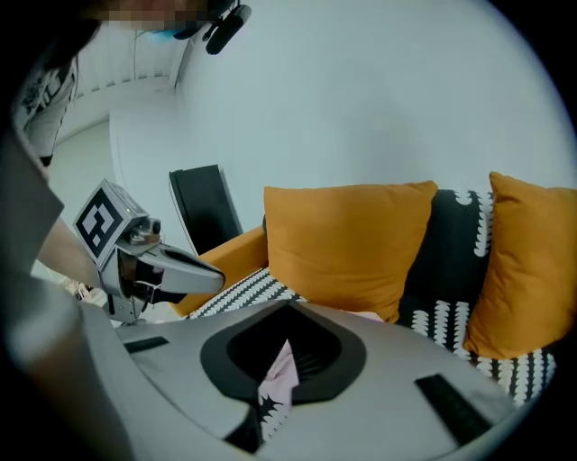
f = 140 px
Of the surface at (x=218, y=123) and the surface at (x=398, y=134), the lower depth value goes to the surface at (x=398, y=134).
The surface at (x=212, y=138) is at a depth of 94.2 cm.
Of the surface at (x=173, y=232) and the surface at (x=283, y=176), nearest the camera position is the surface at (x=283, y=176).
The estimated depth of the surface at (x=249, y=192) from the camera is 89.7 cm.
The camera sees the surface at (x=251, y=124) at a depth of 63.0 cm.
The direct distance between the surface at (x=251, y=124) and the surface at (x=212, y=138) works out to 58.4 cm.
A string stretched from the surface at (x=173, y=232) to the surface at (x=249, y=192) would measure 132.2 cm.
